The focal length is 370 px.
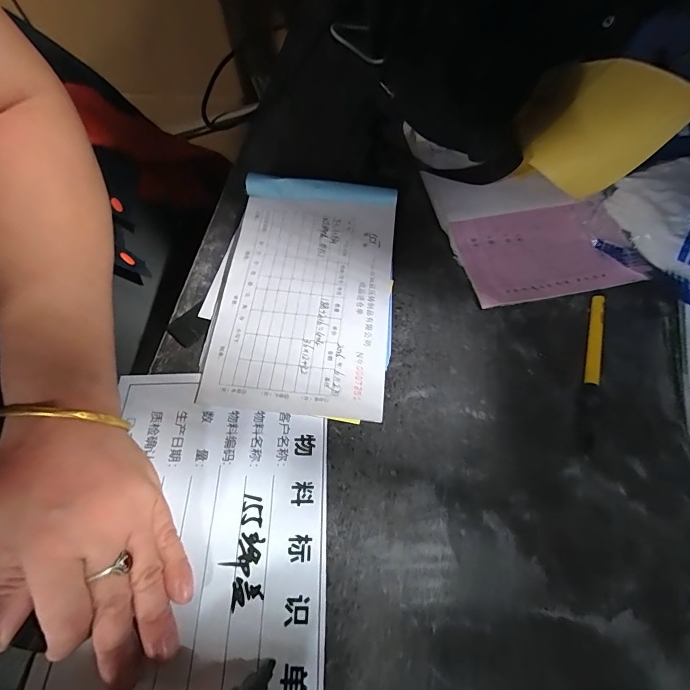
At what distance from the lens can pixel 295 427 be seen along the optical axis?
0.250m

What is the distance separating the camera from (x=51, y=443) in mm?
188

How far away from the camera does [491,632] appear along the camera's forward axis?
19.8cm

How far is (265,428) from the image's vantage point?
0.250 metres

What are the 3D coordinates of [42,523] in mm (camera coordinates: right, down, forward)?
(-138, 81, 168)

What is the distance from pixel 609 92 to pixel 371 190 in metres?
0.205

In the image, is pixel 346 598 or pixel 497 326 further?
pixel 497 326

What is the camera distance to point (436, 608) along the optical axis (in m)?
0.205

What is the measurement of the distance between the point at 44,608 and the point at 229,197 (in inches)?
12.47

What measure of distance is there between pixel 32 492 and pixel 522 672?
0.846 ft

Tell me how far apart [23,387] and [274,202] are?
22.3 centimetres

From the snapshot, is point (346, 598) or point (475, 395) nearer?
point (346, 598)

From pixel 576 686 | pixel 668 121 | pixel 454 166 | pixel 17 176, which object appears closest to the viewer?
pixel 576 686

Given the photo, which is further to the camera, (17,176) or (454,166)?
(454,166)

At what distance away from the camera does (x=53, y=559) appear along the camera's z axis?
0.167m

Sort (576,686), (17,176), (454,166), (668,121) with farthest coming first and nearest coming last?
(454,166) > (668,121) > (17,176) > (576,686)

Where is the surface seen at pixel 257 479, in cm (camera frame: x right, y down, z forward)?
(-5.6, 8.6, 23.6)

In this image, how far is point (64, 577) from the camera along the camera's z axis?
16.8 cm

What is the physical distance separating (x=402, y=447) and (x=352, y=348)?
3.05 inches

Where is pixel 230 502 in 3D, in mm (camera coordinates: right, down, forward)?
(-71, 98, 230)

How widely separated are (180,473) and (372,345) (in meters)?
0.155

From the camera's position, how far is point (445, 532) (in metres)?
0.222

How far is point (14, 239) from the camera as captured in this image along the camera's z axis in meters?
0.208
